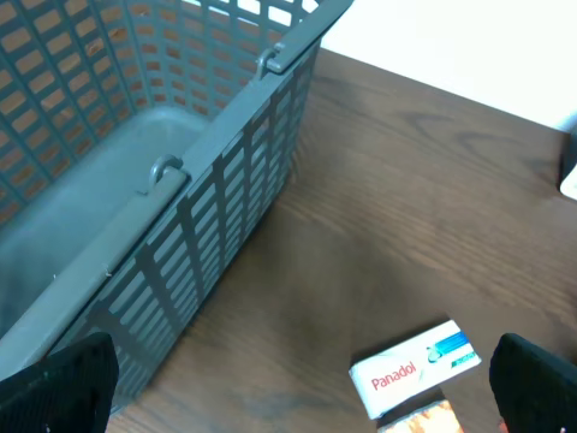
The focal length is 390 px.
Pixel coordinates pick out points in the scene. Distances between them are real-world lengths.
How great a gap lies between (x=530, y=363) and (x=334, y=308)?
37.1 centimetres

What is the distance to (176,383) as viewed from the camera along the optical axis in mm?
392

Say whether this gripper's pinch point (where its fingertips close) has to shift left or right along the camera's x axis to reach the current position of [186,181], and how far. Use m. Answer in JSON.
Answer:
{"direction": "left", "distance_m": 0.050}

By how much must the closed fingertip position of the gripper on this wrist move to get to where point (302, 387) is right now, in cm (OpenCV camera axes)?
(1.2, 14.0, 30.0)

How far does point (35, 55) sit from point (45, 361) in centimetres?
40.0

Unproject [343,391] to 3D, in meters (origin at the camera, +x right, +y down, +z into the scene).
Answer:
(0.056, 0.178, 0.395)

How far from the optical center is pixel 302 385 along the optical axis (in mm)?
396

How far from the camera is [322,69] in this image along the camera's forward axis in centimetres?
67.2

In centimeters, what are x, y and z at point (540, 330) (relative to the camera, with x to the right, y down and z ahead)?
(29.2, 13.2, 43.7)

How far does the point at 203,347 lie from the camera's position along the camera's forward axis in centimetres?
41.3

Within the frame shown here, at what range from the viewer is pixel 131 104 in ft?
1.705

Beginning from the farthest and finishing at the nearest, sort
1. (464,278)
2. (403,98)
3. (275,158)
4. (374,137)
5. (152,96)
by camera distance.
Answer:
1. (403,98)
2. (374,137)
3. (152,96)
4. (464,278)
5. (275,158)

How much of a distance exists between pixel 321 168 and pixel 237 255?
0.175 metres

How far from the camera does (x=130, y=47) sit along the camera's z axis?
18.13 inches

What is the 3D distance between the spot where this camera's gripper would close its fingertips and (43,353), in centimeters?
9.6

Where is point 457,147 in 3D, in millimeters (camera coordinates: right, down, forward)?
(259, -106, 587)

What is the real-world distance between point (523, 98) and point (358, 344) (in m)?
0.487

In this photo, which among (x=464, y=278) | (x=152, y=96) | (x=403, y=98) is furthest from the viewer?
(x=403, y=98)

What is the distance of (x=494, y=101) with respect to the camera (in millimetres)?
640

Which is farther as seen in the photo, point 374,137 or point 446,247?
point 374,137

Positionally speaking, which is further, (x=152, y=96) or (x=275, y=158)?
(x=152, y=96)

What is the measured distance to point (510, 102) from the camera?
2.057 feet

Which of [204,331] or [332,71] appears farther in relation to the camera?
[332,71]

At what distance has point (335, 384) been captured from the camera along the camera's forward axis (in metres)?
0.398

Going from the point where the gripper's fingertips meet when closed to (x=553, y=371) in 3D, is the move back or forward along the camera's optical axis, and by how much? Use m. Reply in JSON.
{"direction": "back", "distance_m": 0.024}

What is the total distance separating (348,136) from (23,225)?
0.431 m

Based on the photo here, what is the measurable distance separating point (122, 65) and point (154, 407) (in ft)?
1.254
